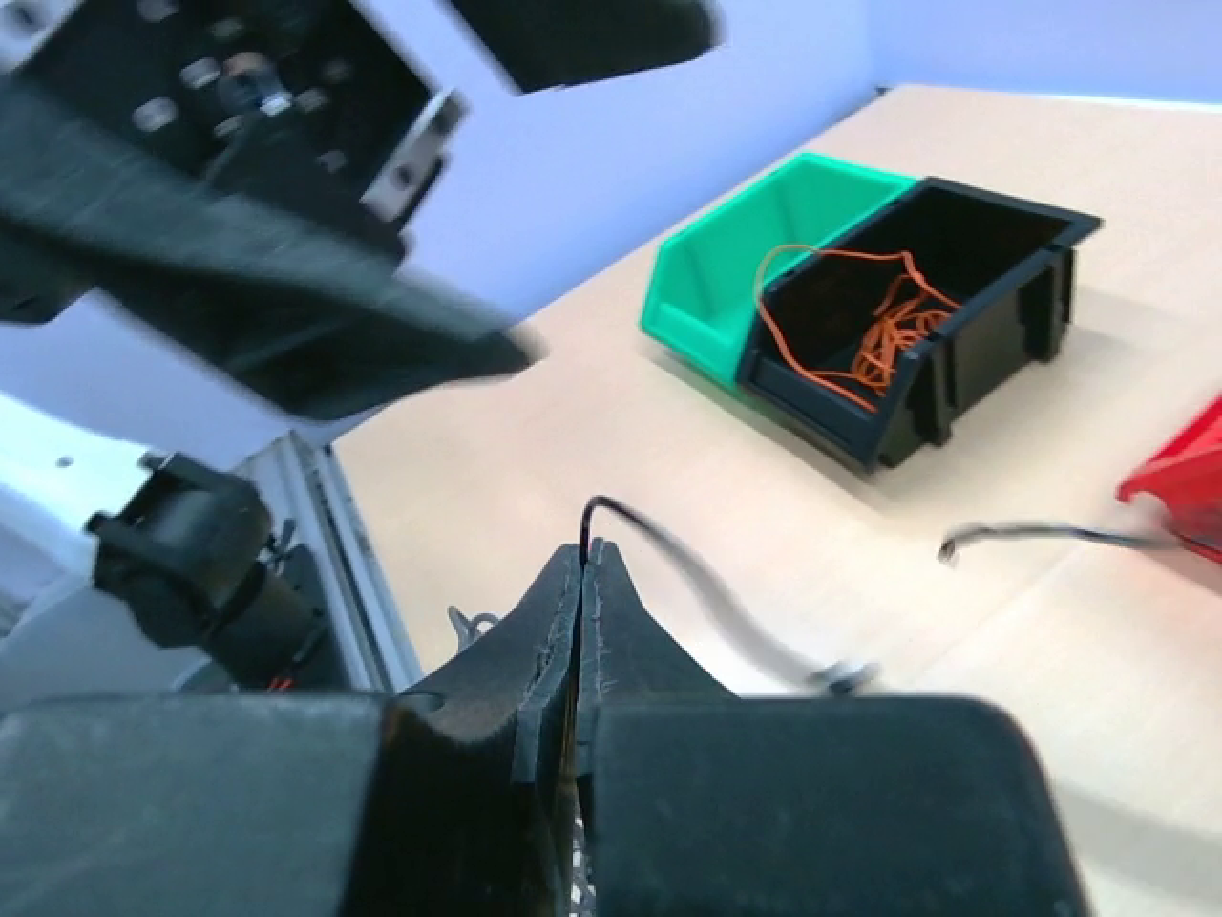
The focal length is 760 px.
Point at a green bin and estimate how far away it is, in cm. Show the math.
Location: (764, 237)
Edges: (671, 346), (837, 159)
Apparent size = √((837 − 671)² + (346 − 159)²) = 250 px
Real size ≈ 18.5 cm
Distance = focal length × real size / apparent size = 760 × 18.5 / 250 = 56.2 cm
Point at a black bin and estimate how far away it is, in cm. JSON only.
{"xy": [993, 287], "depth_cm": 38.7}
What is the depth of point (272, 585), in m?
0.458
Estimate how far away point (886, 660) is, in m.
0.347
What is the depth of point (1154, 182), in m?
0.527
